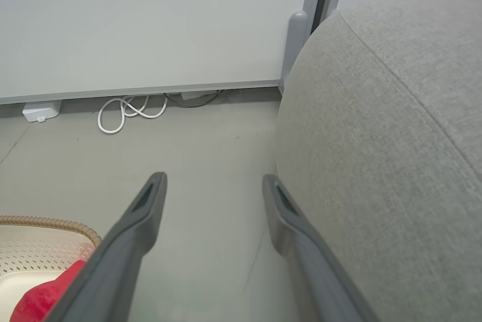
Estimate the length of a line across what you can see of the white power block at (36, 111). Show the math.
Physical size ≈ 10.1 cm
Opposite edges: (22, 113), (59, 110)
Size in pixels = √((59 - 22)² + (113 - 110)²) = 37 px
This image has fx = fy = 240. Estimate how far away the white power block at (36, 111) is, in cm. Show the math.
Depth = focal length · physical size / size in pixels = 240 · 10.1 / 37 = 65.5 cm
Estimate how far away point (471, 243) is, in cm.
9.9
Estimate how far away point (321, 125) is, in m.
0.225
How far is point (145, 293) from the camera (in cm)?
39.4
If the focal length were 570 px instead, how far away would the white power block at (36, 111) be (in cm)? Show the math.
Depth = focal length · physical size / size in pixels = 570 · 10.1 / 37 = 155.6 cm
